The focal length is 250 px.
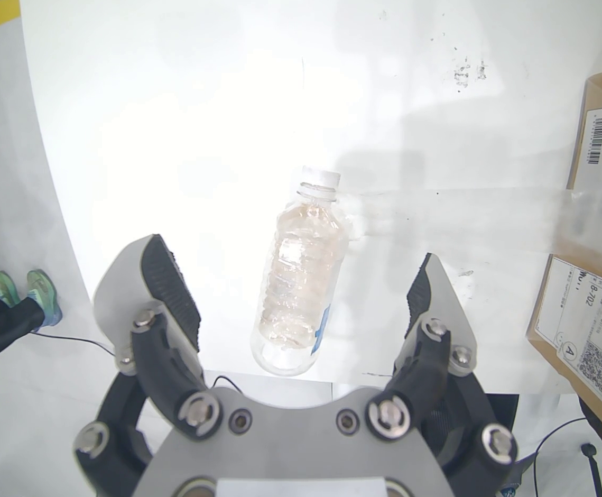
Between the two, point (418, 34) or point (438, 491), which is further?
point (418, 34)

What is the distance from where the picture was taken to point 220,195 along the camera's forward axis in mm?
243

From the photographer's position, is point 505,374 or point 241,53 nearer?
point 241,53

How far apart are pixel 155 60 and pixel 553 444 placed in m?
1.839

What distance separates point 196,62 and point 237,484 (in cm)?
27.0

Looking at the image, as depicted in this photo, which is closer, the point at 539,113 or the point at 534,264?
the point at 539,113

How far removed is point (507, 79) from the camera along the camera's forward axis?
180 millimetres

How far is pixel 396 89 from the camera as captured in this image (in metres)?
0.194

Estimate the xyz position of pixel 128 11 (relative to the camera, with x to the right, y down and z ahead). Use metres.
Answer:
(-0.150, -0.206, 0.195)

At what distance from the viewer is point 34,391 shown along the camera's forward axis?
142.0 cm

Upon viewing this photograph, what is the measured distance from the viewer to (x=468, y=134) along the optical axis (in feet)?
0.649

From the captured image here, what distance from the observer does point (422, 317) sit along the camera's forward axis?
96 mm

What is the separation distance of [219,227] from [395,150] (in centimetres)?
17.8

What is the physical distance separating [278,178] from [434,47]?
15.8 centimetres

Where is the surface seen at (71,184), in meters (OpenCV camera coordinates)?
(-0.252, -0.070, 0.259)

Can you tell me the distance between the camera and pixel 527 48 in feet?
0.561

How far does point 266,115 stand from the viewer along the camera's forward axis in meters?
0.213

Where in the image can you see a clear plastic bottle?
[299,274]
